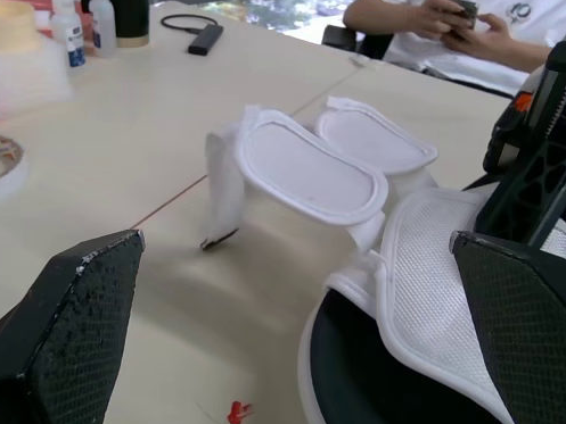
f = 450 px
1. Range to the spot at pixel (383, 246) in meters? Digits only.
0.198
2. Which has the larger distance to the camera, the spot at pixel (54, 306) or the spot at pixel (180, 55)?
spot at pixel (180, 55)
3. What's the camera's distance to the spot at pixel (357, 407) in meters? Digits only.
0.167
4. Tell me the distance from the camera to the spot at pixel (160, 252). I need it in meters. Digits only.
0.287
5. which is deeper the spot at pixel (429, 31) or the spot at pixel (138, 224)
spot at pixel (429, 31)
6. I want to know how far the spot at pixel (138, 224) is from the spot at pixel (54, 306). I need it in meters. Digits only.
0.254
